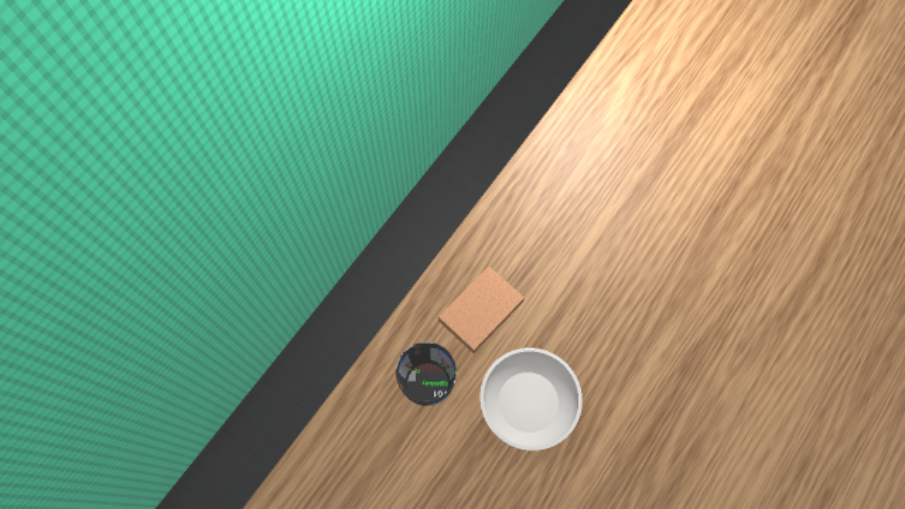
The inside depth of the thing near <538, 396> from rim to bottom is 3 centimetres.
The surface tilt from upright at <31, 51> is 0°.
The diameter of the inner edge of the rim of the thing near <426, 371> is 7 centimetres.
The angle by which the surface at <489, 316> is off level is 0°.
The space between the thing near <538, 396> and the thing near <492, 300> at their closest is 3 centimetres.
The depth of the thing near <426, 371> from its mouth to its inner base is 8 centimetres.
